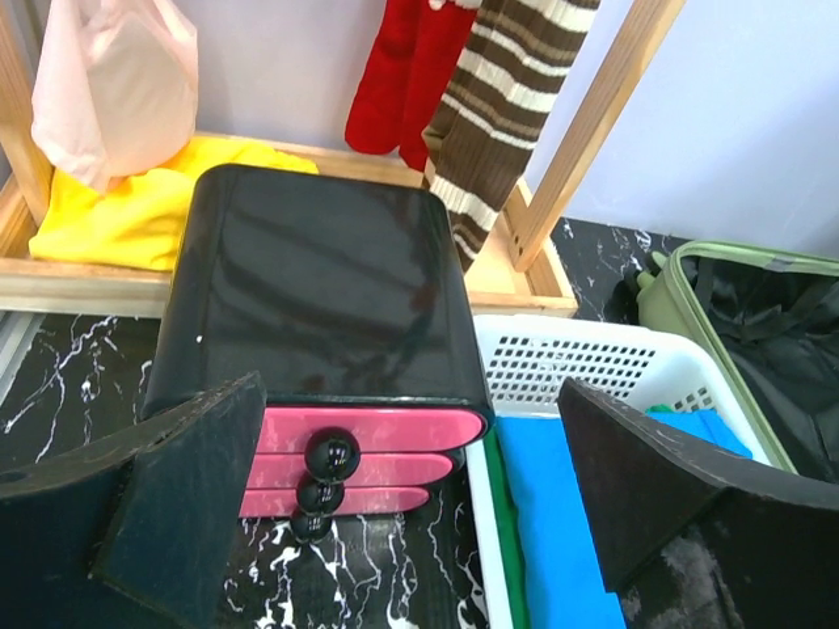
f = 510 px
1. Work out which of the glossy black case at pixel <319, 282> and the basket is closer to the camera.
the glossy black case
2. Before I do anything, I need to know how wide the small black knob at pixel <333, 452> is.
~2.9 cm
3. Would the glossy black case at pixel <319, 282> go between two walls 7.8 cm apart?
no
4. Which one is closer up, the pink drawer at pixel <264, 503> or the small black knob at pixel <333, 452>?
the small black knob
5. Please determine how far apart the basket at pixel <648, 367> and the pink drawer at pixel <264, 503> are.
~37.1 cm
